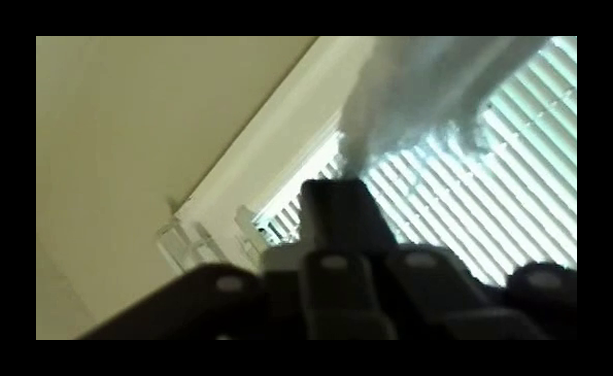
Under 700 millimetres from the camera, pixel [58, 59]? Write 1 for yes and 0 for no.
0

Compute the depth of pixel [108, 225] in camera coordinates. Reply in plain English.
The camera's distance to pixel [108, 225] comes out to 1354 millimetres.

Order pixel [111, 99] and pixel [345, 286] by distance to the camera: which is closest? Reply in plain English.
Of pixel [111, 99] and pixel [345, 286], the one in front from the camera's view is pixel [345, 286].

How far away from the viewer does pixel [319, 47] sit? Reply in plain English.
Measured from the camera, pixel [319, 47] is 913 millimetres away.

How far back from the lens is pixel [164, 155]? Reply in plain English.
In this image, the depth of pixel [164, 155] is roughly 1192 millimetres.

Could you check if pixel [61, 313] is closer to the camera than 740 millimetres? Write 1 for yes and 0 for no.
0

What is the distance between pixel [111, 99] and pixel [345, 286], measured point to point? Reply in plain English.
The vector from pixel [111, 99] to pixel [345, 286] has a length of 1147 millimetres.

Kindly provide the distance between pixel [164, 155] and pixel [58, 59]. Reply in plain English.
The distance separating pixel [164, 155] and pixel [58, 59] is roughly 225 millimetres.

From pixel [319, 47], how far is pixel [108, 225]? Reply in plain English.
Taking depth into account, pixel [319, 47] and pixel [108, 225] are 627 millimetres apart.

